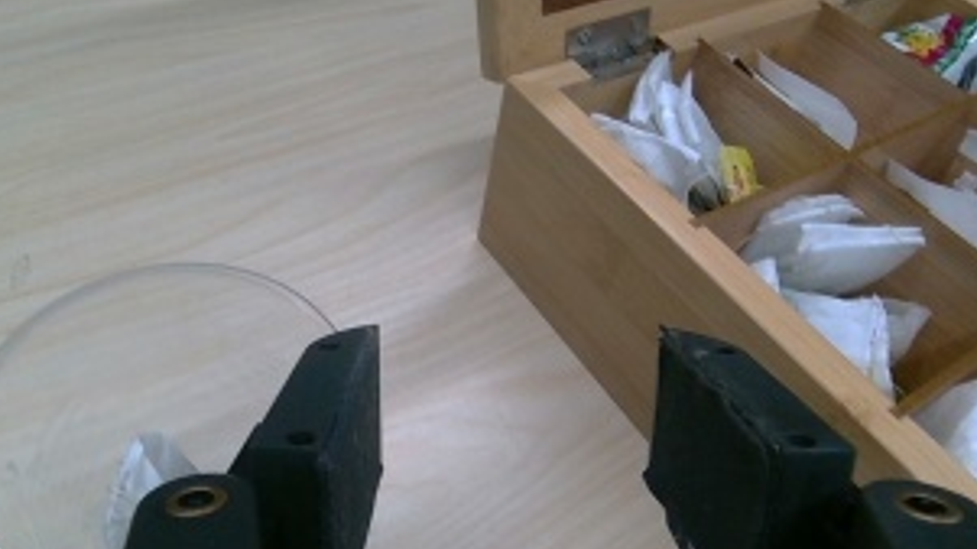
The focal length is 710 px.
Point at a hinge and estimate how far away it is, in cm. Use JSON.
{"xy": [611, 47], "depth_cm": 24.8}
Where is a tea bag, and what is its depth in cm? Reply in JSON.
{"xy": [968, 420], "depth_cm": 18.6}
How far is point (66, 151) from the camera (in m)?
0.298
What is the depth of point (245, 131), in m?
0.316
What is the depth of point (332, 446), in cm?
7.6
